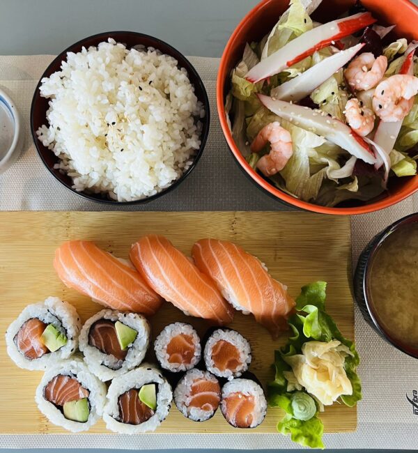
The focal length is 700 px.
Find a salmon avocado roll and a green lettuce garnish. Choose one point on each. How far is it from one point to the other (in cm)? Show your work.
Salmon avocado roll: pixel (43, 334), depth ~ 50.0 cm
Green lettuce garnish: pixel (302, 334), depth ~ 51.1 cm
Difference across the image ~ 18.7 cm
Depth difference = 51.1 - 50.0 = 1.1 cm
Distance = sqrt(difference across the image**2 + depth difference**2) = sqrt(18.7**2 + 1.1**2) = 18.7 cm
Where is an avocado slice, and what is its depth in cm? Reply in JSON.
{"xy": [125, 334], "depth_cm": 49.8}
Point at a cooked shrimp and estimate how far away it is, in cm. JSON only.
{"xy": [276, 148], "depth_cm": 46.3}
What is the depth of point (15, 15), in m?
0.584
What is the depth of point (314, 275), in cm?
53.6
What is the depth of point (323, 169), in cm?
47.3
